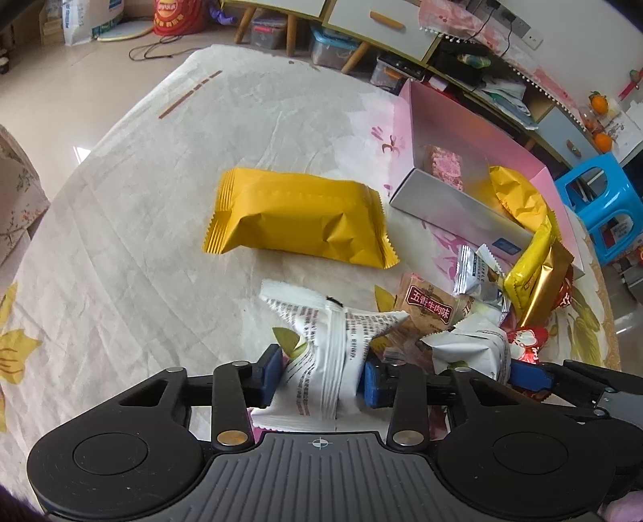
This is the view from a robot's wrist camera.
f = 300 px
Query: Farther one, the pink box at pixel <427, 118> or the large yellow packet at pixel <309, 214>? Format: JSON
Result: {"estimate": "pink box"}
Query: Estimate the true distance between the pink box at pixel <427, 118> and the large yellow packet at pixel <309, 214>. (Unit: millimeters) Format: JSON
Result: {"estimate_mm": 292}
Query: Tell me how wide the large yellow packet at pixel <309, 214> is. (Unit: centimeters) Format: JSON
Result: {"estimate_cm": 5.0}
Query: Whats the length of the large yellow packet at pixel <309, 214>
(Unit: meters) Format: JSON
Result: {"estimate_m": 0.111}
